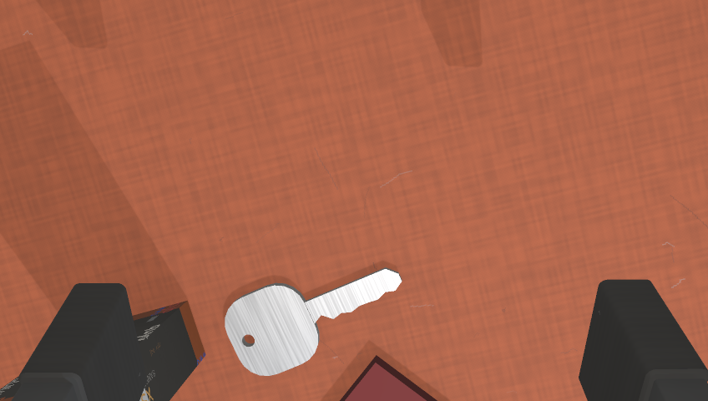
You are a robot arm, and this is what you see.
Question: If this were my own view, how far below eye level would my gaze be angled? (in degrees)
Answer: 81

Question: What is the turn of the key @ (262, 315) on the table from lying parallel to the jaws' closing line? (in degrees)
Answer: 24

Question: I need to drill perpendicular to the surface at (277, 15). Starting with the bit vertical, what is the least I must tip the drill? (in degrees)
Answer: 0

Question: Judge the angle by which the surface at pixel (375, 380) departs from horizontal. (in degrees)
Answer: 0

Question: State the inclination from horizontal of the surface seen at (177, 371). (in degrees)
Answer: 90

